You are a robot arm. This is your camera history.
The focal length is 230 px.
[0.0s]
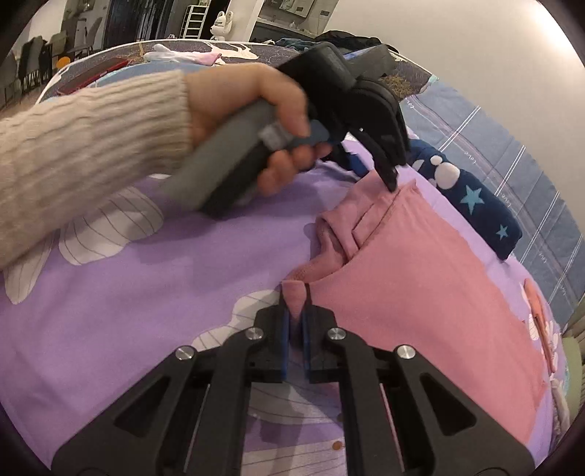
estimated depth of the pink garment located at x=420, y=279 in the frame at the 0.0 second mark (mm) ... 155
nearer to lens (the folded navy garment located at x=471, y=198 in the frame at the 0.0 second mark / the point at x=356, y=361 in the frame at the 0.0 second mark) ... point at x=356, y=361 in the frame at the 0.0 second mark
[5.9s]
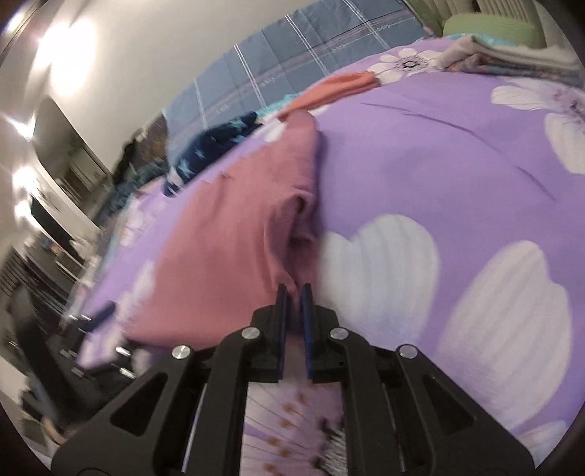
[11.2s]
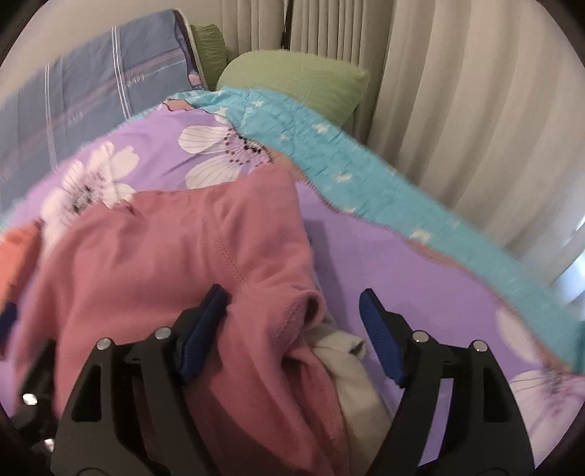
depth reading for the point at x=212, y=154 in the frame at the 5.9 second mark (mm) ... 448
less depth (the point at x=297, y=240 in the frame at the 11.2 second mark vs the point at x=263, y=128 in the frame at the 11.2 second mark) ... point at x=297, y=240 in the frame at the 11.2 second mark
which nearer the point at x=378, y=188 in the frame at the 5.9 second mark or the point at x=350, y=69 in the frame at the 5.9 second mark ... point at x=378, y=188 in the frame at the 5.9 second mark
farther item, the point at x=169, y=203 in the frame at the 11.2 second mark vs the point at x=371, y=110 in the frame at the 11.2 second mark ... point at x=371, y=110 in the frame at the 11.2 second mark
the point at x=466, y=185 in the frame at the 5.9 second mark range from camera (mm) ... 102
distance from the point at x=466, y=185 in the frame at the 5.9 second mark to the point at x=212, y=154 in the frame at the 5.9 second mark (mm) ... 466
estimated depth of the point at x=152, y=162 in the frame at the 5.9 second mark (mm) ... 1168
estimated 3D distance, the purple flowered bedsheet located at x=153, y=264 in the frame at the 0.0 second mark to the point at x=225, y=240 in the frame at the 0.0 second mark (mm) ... 47
